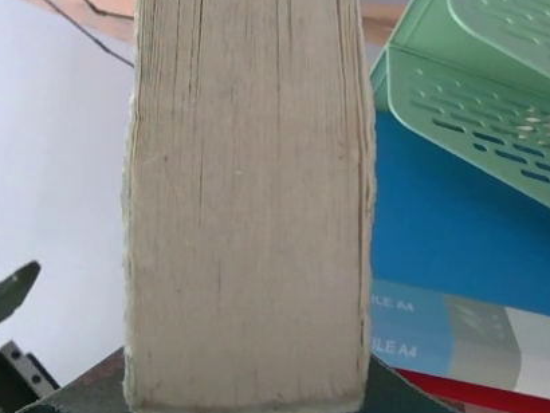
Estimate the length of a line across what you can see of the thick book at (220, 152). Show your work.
Physical size: about 2.9 cm
Opposite edges: (128, 151), (371, 155)
Size in pixels = sqrt((371 - 128)^2 + (155 - 151)^2) = 243 px
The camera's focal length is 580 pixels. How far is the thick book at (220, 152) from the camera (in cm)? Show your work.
Distance from the camera = focal length * physical size / size in pixels = 580 * 2.9 / 243 = 6.9 cm
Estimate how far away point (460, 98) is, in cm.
42.7
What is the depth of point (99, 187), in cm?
82.4
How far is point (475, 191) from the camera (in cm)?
43.5
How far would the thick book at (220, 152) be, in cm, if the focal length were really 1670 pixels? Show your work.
Distance from the camera = focal length * physical size / size in pixels = 1670 * 2.9 / 243 = 19.9 cm
